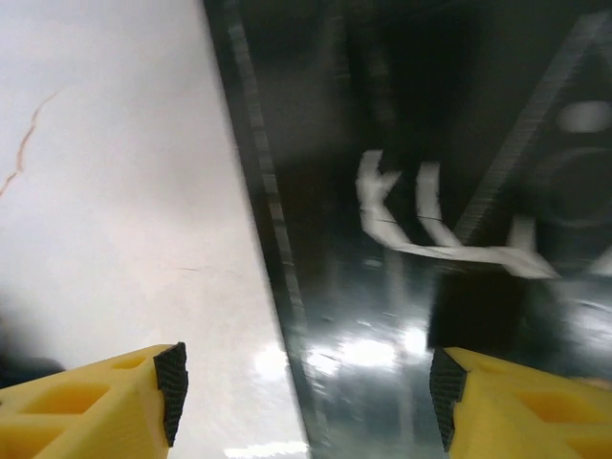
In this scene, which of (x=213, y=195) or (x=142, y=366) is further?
(x=213, y=195)

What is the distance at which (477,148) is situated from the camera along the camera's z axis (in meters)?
0.080

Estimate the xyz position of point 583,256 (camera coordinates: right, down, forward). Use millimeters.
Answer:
(63, 6, 83)

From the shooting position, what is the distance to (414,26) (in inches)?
2.91

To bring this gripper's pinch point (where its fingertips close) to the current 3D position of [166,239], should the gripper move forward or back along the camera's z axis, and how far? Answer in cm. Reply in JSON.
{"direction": "forward", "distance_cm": 2.6}

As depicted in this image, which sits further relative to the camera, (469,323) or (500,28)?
(469,323)

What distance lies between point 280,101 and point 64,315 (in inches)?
4.82

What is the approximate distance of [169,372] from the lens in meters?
0.084

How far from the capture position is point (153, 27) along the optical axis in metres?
0.095

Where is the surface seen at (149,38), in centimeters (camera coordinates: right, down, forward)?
(-4.0, -4.9, 9.7)

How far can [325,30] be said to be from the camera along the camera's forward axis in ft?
0.256

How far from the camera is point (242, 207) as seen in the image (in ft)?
0.358

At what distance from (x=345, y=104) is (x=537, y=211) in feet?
0.159

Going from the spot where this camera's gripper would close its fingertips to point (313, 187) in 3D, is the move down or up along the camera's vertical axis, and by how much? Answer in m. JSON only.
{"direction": "up", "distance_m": 0.044}

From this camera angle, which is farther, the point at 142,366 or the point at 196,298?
the point at 196,298

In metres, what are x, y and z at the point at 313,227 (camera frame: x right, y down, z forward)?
(0.003, 0.000, 0.097)

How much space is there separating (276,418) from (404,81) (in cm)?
12.2

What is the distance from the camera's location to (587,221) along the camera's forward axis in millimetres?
80

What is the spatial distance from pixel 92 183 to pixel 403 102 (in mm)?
97

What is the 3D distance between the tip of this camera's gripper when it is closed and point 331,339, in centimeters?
1.9

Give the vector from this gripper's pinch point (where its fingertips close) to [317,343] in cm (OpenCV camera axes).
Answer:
(0.3, 0.1, 2.0)

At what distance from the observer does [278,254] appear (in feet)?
0.343

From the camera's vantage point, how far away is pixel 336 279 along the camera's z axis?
10.2cm

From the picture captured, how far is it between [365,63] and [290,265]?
55 millimetres

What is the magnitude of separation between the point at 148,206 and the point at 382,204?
0.238 ft
